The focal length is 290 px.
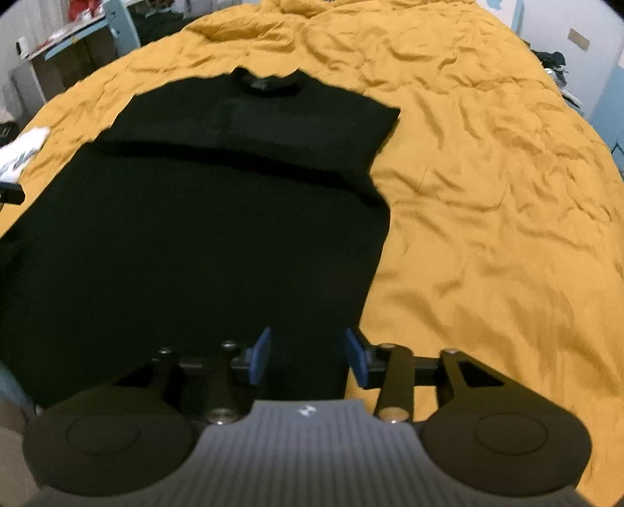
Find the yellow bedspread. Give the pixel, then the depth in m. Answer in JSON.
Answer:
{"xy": [488, 234], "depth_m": 0.279}

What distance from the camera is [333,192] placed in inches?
12.52

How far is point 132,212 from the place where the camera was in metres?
0.279

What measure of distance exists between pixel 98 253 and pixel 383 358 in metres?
0.290

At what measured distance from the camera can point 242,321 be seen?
21.2 cm

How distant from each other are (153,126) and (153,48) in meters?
0.590

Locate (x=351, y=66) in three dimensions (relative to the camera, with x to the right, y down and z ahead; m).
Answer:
(0.094, -0.427, 0.528)

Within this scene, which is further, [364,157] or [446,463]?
[364,157]

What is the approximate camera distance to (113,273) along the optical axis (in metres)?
0.233

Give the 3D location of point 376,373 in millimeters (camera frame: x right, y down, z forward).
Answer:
(22, 36, 90)

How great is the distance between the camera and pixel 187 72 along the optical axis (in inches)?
21.50

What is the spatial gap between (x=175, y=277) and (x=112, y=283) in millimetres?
70

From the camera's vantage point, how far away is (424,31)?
0.514 m

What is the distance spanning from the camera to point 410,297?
23.3 cm

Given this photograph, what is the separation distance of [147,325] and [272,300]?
0.105 metres

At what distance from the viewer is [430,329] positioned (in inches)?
8.74
